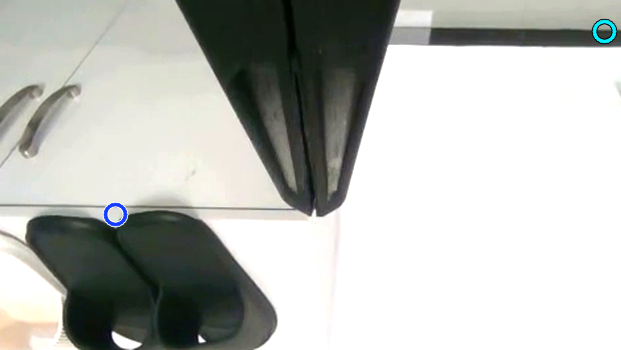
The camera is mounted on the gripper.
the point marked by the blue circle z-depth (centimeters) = 29.0
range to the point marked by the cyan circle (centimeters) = 79.4
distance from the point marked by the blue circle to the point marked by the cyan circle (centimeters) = 91.9
